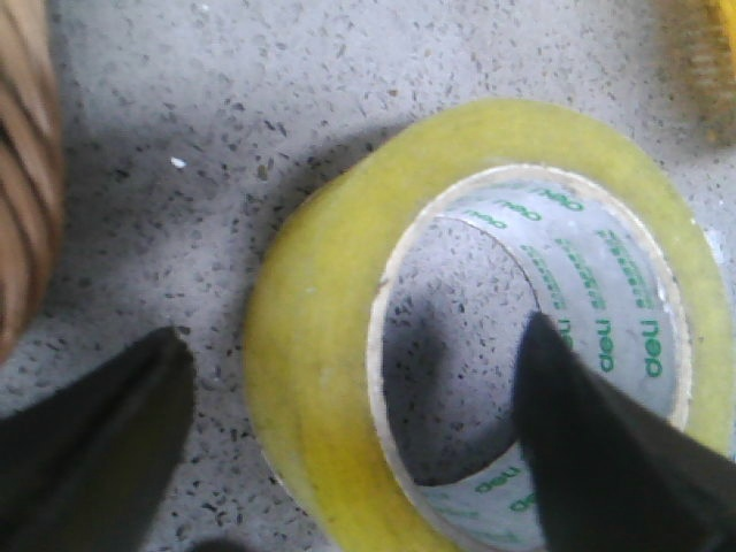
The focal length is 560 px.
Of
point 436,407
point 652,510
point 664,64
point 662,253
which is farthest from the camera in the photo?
point 664,64

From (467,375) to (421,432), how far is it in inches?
0.84

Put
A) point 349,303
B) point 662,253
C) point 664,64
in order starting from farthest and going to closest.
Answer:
point 664,64 → point 662,253 → point 349,303

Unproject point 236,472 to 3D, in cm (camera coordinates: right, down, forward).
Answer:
(-3.2, 5.4, 13.8)

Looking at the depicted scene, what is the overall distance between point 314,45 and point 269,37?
13 millimetres

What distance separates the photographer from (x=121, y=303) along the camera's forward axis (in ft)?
0.43

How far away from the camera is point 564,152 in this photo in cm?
12.5

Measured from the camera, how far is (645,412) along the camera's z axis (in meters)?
0.08

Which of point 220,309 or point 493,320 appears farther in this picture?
point 493,320

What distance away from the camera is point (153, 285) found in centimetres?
13.6

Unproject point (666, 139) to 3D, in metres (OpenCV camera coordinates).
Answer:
(0.106, -0.040, 0.203)

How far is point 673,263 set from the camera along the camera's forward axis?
132mm

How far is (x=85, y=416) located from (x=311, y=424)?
36 millimetres

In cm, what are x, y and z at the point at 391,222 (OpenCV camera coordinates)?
(0.4, -0.5, 10.7)

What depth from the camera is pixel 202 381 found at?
13.7cm

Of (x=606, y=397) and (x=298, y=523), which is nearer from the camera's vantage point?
(x=606, y=397)

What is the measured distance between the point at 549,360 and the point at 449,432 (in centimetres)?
7.0

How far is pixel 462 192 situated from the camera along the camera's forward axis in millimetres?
115

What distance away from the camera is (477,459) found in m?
0.16

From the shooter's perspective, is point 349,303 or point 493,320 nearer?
point 349,303

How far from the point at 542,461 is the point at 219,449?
77mm

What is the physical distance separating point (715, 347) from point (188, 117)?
14.0 centimetres

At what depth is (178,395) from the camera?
101 mm
